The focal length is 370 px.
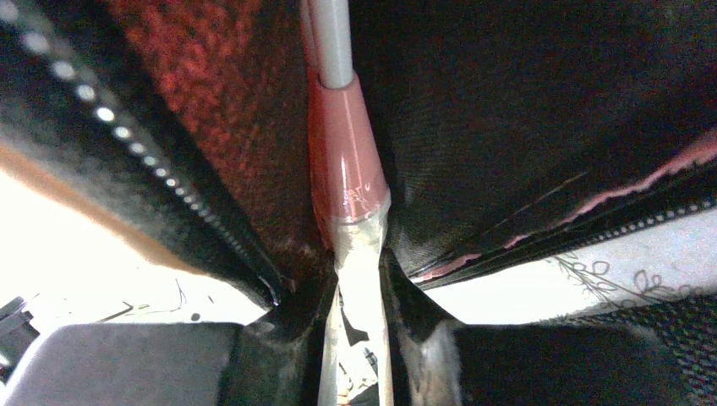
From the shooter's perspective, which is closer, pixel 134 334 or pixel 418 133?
pixel 134 334

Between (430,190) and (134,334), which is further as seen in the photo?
(430,190)

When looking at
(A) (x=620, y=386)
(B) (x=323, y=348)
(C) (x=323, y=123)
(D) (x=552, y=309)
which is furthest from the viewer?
(D) (x=552, y=309)

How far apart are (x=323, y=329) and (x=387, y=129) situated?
0.060 m

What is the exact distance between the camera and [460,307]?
0.147 meters

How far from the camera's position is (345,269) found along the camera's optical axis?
131 mm

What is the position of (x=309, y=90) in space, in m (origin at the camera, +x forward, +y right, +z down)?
(0.088, -0.013, -0.028)

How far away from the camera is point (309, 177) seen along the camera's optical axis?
0.349ft

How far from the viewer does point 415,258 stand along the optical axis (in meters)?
0.142

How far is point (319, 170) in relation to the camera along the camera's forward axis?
0.102 m

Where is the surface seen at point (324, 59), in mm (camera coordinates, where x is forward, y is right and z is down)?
(81, -8, -33)

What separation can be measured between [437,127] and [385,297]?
48mm

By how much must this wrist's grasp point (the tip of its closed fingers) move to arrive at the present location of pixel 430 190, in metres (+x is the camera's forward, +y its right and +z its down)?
(-0.034, 0.022, -0.023)

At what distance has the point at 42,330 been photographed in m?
0.454

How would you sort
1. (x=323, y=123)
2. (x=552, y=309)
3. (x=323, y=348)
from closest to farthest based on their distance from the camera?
(x=323, y=348), (x=323, y=123), (x=552, y=309)

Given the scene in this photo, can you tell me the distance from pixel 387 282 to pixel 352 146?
0.038 metres

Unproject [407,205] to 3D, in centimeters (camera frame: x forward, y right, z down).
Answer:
(12.5, 1.5, 0.0)

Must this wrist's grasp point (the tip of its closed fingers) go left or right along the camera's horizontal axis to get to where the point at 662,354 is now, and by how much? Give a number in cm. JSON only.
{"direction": "right", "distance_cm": 2.7}

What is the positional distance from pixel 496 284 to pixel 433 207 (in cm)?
3.6

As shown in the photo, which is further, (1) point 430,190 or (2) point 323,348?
(1) point 430,190

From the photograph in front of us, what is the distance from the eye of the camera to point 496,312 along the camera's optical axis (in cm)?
13.3

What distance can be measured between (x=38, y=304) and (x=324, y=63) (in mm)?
559

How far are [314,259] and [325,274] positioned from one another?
0.012 meters

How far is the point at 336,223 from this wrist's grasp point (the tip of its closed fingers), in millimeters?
40

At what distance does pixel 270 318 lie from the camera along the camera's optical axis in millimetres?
78

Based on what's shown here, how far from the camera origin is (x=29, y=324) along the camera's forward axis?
0.442 metres
